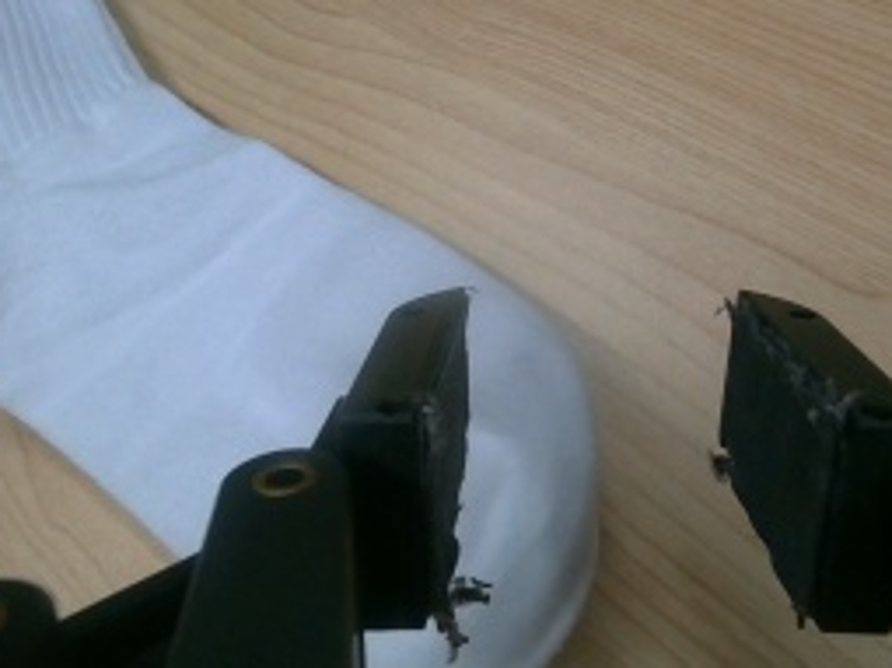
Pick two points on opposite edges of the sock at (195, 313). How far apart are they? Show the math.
Actual size ≈ 8.4 cm
Endpoints: (73, 461), (312, 173)
Apparent size = √((312 − 73)² + (461 − 173)²) = 374 px
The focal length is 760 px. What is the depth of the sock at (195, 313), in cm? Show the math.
Depth = focal length × actual size / apparent size = 760 × 8.4 / 374 = 17.1 cm
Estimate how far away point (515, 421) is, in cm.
14.1
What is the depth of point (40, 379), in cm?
17.0
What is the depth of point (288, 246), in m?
0.179
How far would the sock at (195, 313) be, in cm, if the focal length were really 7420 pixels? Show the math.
Depth = focal length × actual size / apparent size = 7420 × 8.4 / 374 = 166.7 cm
